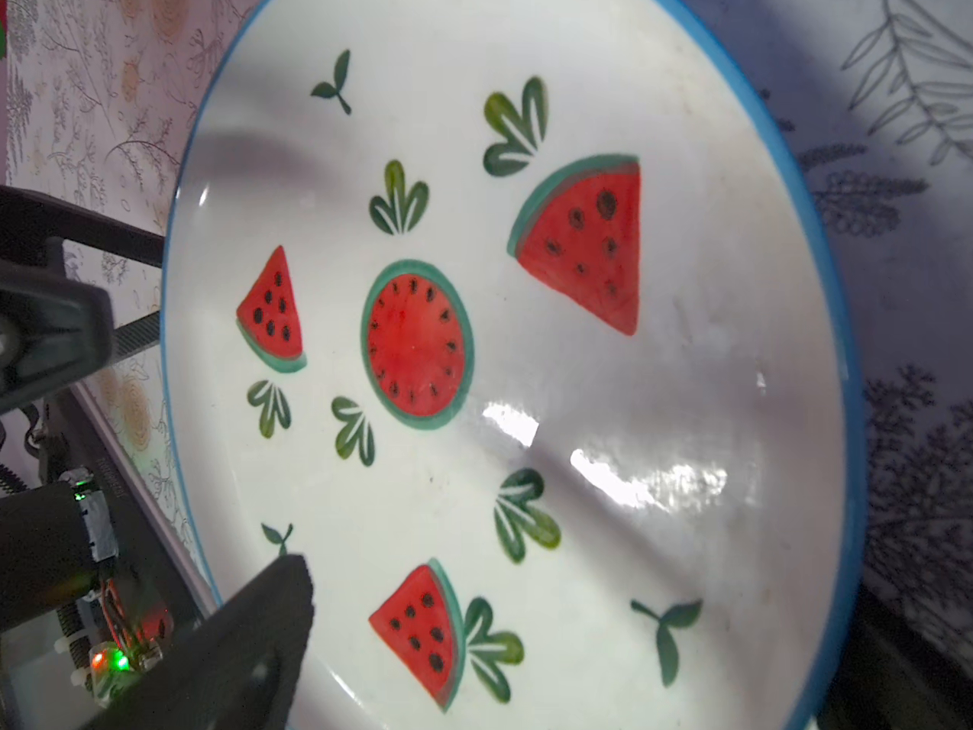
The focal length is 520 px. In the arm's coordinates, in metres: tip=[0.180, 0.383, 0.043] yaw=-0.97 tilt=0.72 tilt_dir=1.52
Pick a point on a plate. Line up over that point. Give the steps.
Plate: pixel (510, 366)
Spot straight below the gripper: (595, 541)
Error right in the picture: about -0.023 m
Error up in the picture: about 0.032 m
Picture right, in the arm's axes = (cos(yaw), sin(yaw)) = (cos(-0.97), sin(-0.97)) = (0.565, -0.825)
Picture up, in the arm's axes = (-sin(yaw), cos(yaw)) = (0.825, 0.565)
Move = error right * picture right + error up * picture up = -0.023 * (0.565, -0.825) + 0.032 * (0.825, 0.565) = (0.013, 0.037) m
Goal = tip + move = (0.180, 0.383) + (0.013, 0.037) = (0.193, 0.420) m
Length of the move = sqrt(0.013^2 + 0.037^2) = 0.039 m
Lined up before moving (within 0.02 m)? 0.039 >= 0.02, so no
